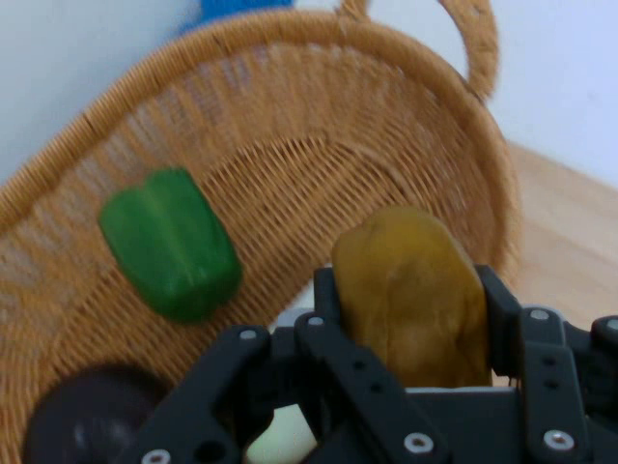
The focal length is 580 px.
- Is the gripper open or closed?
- The gripper is partly open, with its fingers closed around an object.
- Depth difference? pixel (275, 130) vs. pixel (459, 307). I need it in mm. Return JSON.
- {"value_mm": 236}
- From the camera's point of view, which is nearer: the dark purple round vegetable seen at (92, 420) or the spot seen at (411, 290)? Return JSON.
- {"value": "spot seen at (411, 290)"}
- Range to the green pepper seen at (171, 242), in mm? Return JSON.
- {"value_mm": 317}
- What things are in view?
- A wicker basket, a green pepper, a yellow-brown lumpy object, a dark round object, a pale object, a blue object and a black gripper.
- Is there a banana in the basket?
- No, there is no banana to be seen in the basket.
